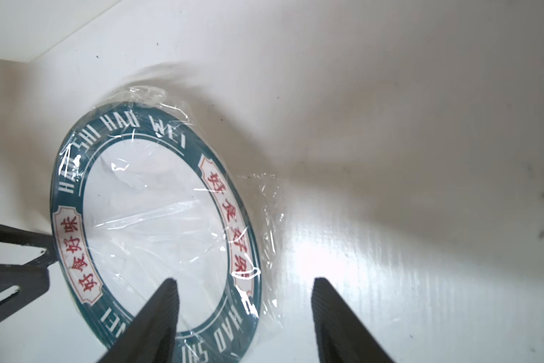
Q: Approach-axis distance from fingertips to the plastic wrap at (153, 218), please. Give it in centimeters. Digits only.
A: 6.9
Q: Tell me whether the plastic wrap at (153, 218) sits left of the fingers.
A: yes
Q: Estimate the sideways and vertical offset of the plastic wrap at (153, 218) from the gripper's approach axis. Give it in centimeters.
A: 6.0 to the left, 2.3 down
